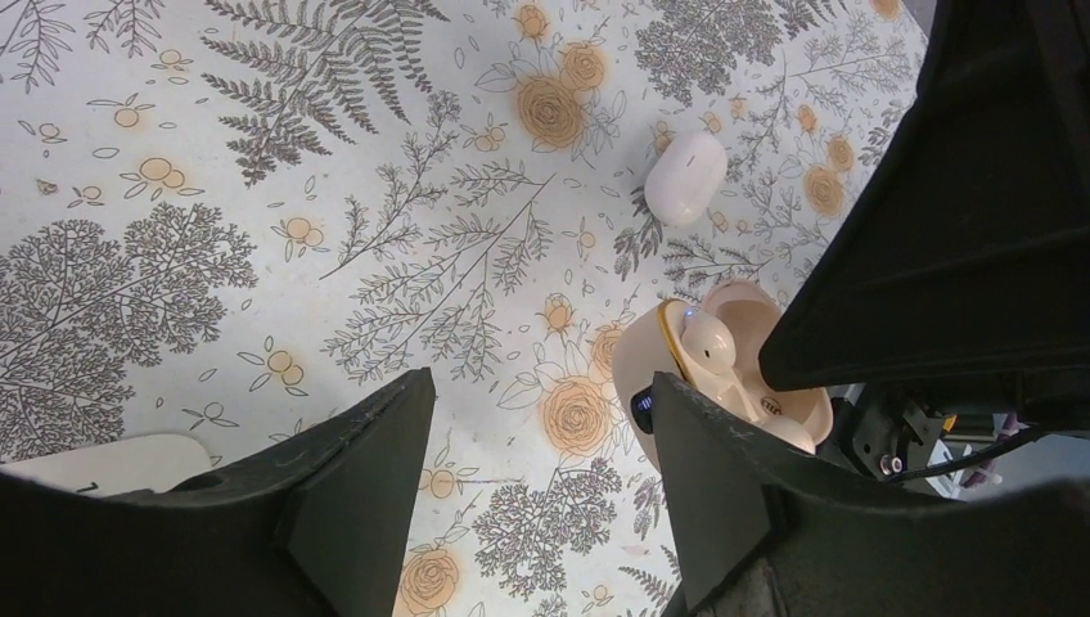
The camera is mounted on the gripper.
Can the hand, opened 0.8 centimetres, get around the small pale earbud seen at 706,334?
no
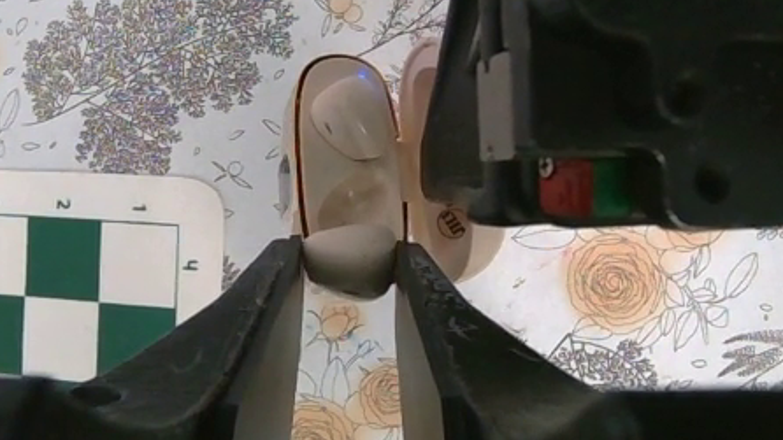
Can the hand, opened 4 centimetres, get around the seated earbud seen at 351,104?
yes
